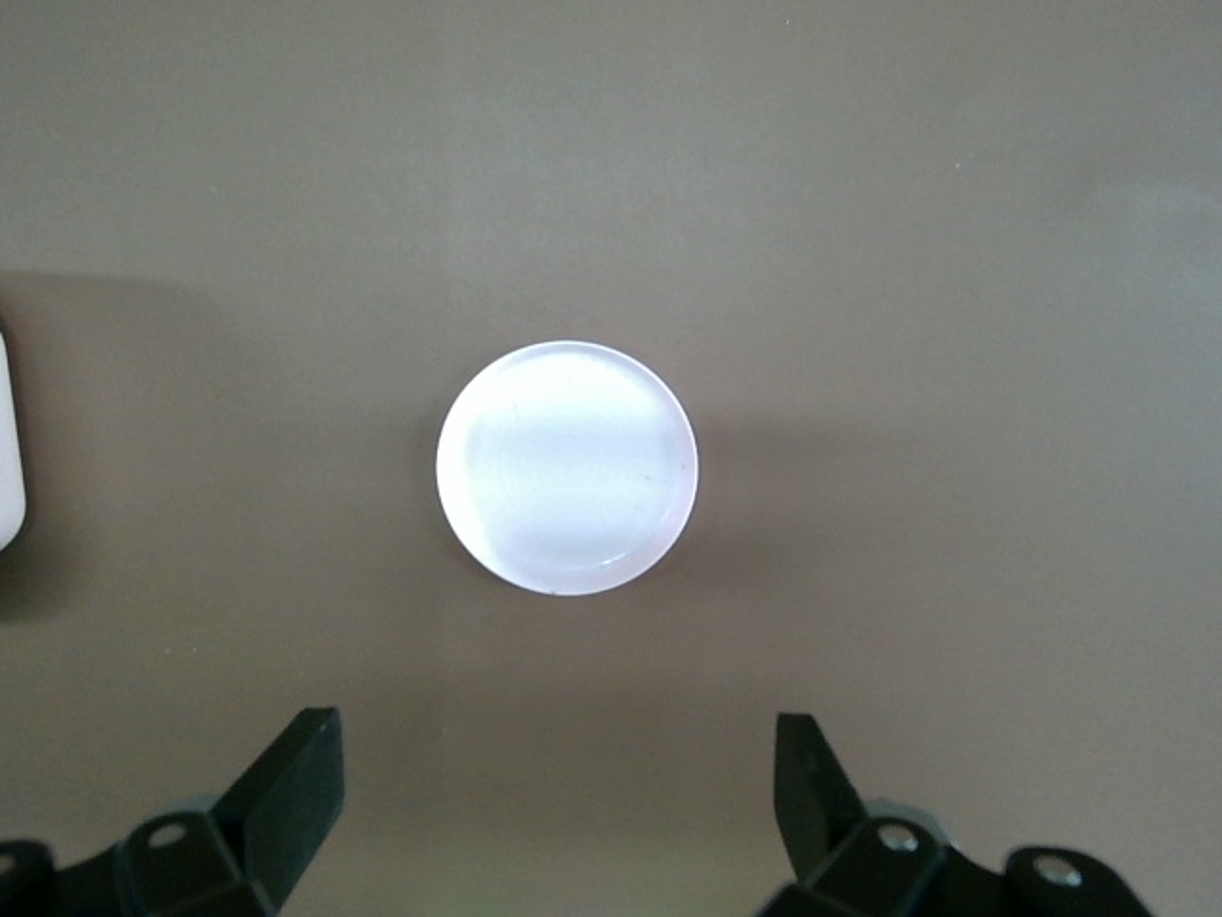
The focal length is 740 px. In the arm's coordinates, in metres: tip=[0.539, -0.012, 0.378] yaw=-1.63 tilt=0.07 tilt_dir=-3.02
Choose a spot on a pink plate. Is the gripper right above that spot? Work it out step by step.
Pink plate: pixel (569, 469)
Spot straight below the gripper: (588, 446)
Error right in the image ~ -0.014 m
Error up in the image ~ -0.016 m
Image right, in the arm's axes = (cos(yaw), sin(yaw)) = (cos(-1.63), sin(-1.63)) = (-0.059, -0.998)
Image up, in the arm's axes = (-sin(yaw), cos(yaw)) = (0.998, -0.059)
Move = error right * image right + error up * image up = -0.014 * (-0.059, -0.998) + (-0.016) * (0.998, -0.059) = (-0.015, 0.015) m
Target = tip + move = (0.539, -0.012) + (-0.015, 0.015) = (0.524, 0.003) m
Distance to move = sqrt((-0.015)**2 + 0.015**2) = 0.021 m
Lined up (within 0.02 m)? 0.021 >= 0.02, so no
